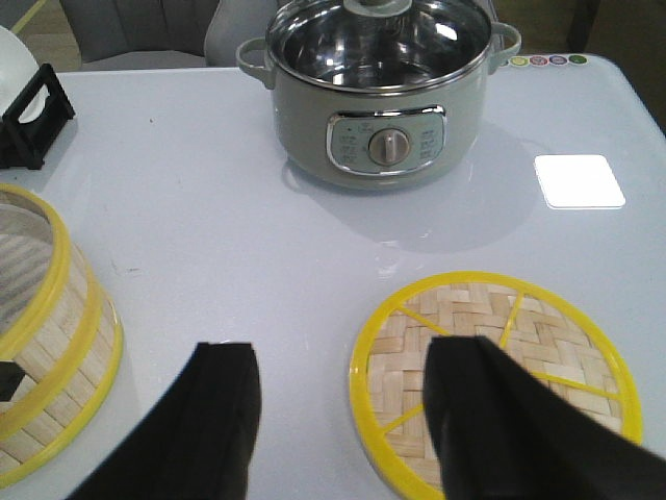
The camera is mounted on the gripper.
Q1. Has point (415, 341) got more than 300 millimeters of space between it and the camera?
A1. yes

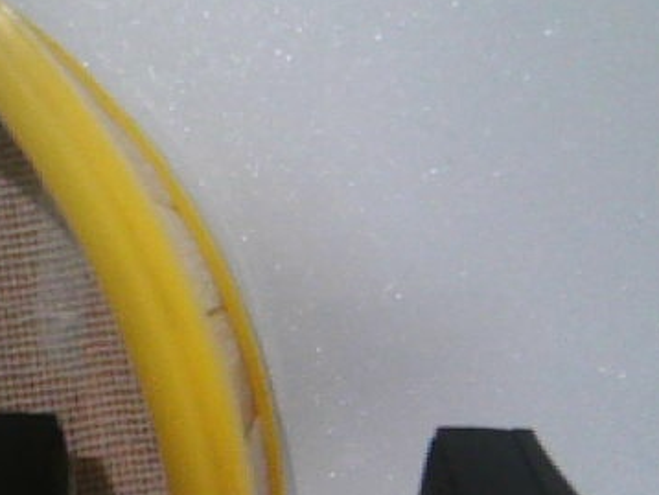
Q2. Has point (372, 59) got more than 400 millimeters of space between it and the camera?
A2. no

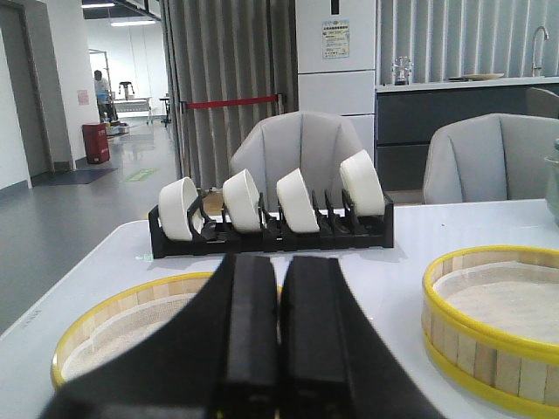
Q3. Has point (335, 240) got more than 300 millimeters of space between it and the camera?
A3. yes

